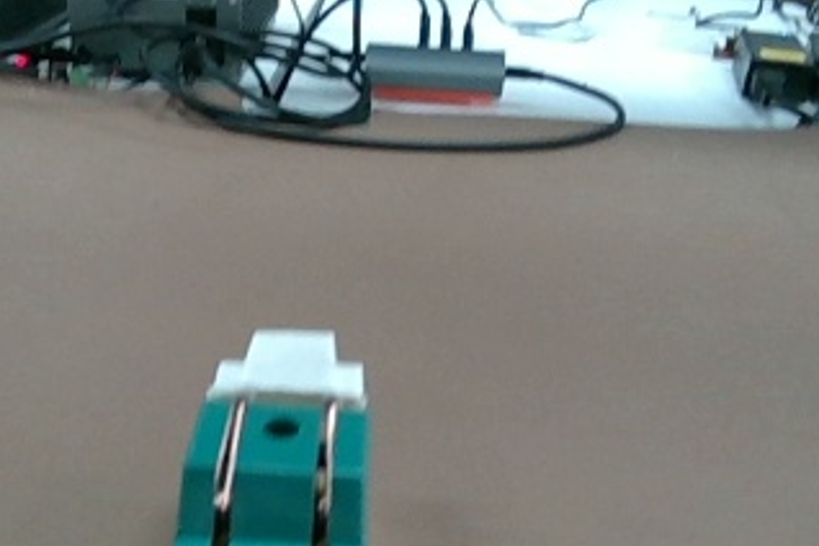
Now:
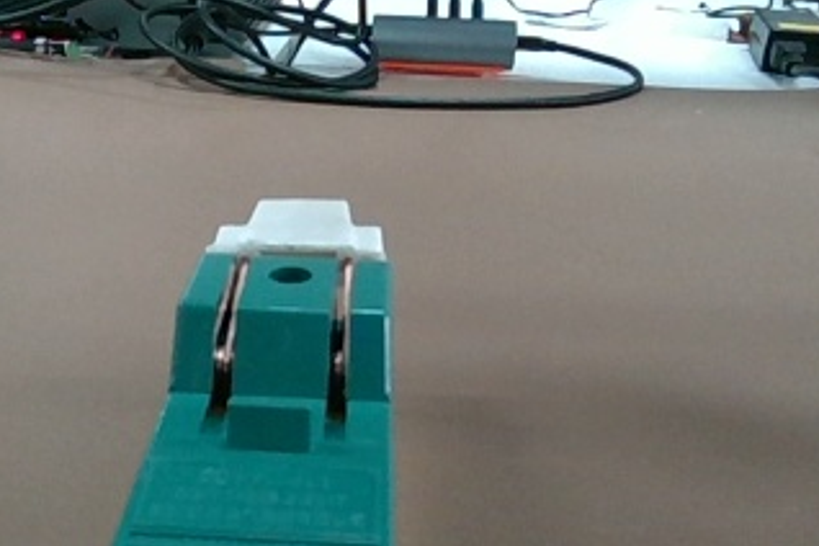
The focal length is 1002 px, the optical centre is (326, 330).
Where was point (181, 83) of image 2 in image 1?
[180, 117]
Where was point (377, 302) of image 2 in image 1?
[356, 458]
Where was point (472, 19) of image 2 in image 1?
[462, 49]
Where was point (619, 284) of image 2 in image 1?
[582, 369]
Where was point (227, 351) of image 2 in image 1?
[226, 494]
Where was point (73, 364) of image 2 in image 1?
[86, 460]
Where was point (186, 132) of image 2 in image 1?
[185, 180]
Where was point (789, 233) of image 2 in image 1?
[744, 309]
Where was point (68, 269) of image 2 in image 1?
[78, 349]
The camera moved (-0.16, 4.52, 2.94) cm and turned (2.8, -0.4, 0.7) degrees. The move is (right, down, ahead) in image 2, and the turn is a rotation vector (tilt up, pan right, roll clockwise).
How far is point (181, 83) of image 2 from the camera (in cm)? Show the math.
In image 1: (180, 117)
Lens distortion: small
Corrected for the turn = (180, 117) rotated by (-2.8, 0.4, -0.7) degrees = (186, 170)
Disparity in y = 170 − 83 = 87 px
Pixels from centre = 170 − 330 = -160 px
Depth = (focal length × move down − pixels from centre × move ahead) / disparity = (1002 × 4.52 − (-160) × 2.94) / 87 = (4529.04 − (-470.4)) / 87 = 4999.44 / 87 = 57.5 cm
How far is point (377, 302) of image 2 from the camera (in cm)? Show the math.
In image 1: (356, 458)
Lens distortion: small
Corrected for the turn = (356, 458) rotated by (-2.8, 0.4, -0.7) degrees = (365, 508)
Disparity in y = 508 − 302 = 206 px
Pixels from centre = 508 − 330 = 178 px
Depth = (focal length × move down − pixels from centre × move ahead) / disparity = (1002 × 4.52 − 178 × 2.94) / 206 = (4529.04 − 523.32) / 206 = 4005.72 / 206 = 19.4 cm
